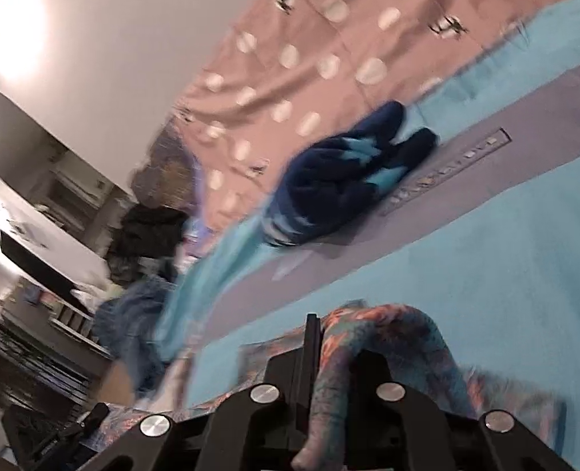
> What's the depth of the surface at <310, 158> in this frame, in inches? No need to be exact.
16 in
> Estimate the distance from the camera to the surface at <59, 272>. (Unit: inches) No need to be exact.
122 in
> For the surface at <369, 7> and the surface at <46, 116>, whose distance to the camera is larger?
the surface at <46, 116>
